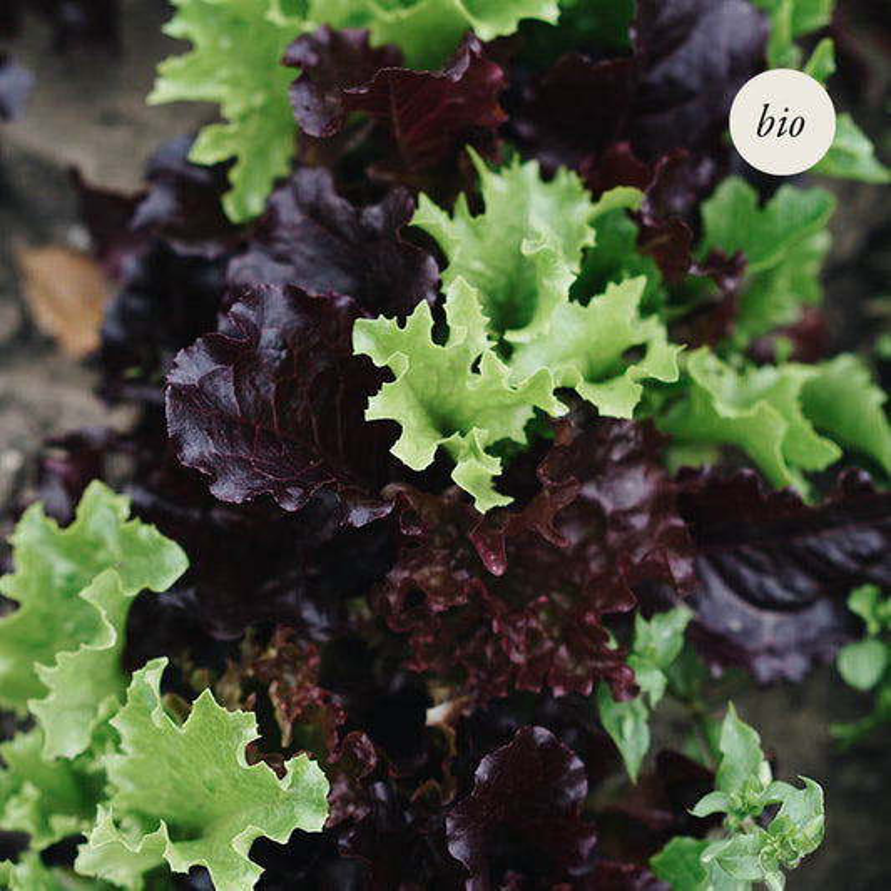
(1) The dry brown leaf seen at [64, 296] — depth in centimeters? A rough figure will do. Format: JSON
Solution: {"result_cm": 79}
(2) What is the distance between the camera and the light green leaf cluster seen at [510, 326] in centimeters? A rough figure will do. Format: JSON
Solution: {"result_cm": 60}
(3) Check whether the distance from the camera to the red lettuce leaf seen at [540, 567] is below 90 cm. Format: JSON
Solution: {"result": true}
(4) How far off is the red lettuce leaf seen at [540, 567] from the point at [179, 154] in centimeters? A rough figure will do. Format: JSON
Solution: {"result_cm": 25}
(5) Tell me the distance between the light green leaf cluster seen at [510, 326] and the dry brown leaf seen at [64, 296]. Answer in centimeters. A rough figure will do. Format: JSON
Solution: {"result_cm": 29}
